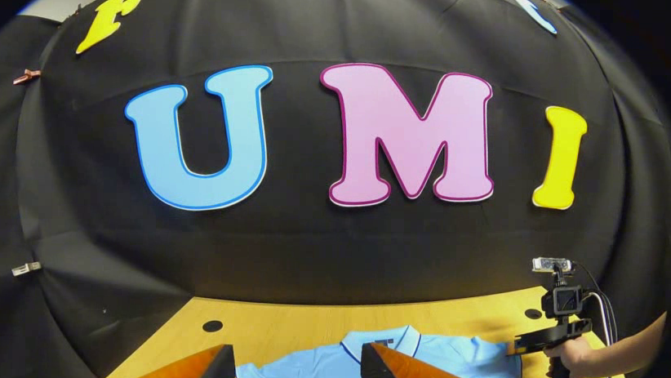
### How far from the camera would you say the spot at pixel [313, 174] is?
48.8 cm.

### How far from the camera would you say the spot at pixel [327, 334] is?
48.6 cm.

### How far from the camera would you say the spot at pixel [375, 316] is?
55.0 cm.

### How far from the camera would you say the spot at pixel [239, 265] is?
54.6 cm.

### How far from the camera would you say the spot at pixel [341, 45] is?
44.2 cm.

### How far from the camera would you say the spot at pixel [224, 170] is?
47.2 cm.

